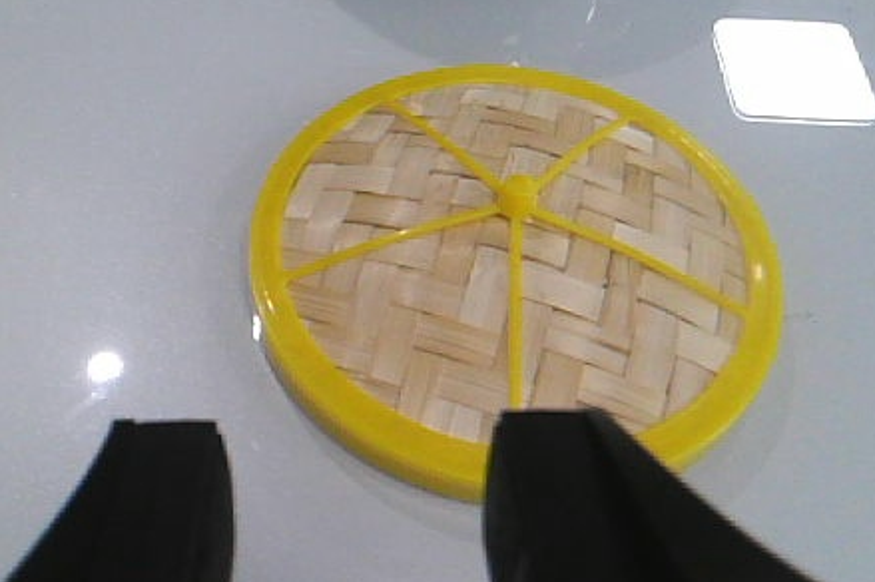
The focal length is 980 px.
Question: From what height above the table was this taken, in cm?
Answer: about 34.3 cm

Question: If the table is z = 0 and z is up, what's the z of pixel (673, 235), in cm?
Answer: about 3.0 cm

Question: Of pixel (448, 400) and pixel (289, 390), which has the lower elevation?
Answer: pixel (289, 390)

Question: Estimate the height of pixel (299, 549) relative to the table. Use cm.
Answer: about 0.0 cm

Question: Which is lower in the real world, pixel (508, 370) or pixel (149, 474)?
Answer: pixel (508, 370)

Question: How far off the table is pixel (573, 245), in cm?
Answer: about 3.8 cm

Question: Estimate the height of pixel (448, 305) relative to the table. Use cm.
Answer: about 3.3 cm

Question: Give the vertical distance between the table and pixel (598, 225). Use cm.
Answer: about 3.6 cm

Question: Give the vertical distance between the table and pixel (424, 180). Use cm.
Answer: about 3.4 cm

